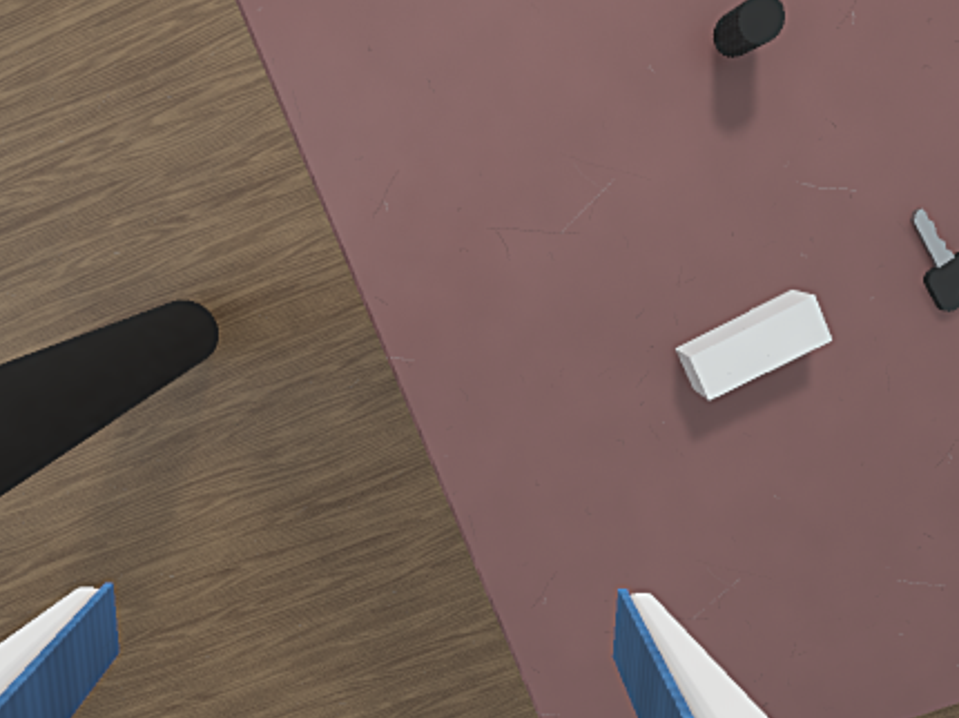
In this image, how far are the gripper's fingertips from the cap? 0.256 m
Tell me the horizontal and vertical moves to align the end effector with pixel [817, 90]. right: 0.170 m, up: 0.117 m
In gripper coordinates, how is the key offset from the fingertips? right: 0.234 m, up: 0.044 m, forward: 0.198 m
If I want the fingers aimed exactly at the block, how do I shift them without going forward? right: 0.147 m, up: 0.012 m
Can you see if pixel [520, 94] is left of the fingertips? no
